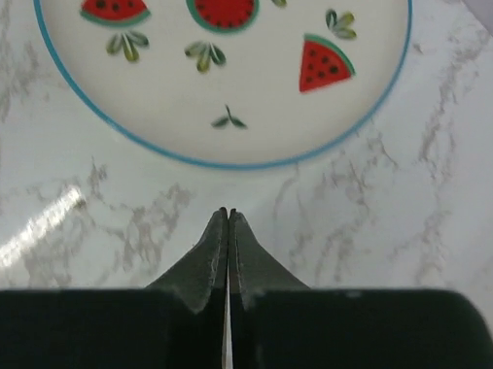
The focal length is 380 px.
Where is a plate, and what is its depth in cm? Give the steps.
Pixel: (232, 52)
Edges: (51, 52), (405, 52)
Apparent size = 405 - 51 = 354 px
Real size ~ 19.1 cm
Depth = focal length * real size / apparent size = 380 * 19.1 / 354 = 20.5 cm
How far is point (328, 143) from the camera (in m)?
0.198
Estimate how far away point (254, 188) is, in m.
0.210
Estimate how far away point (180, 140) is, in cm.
19.7
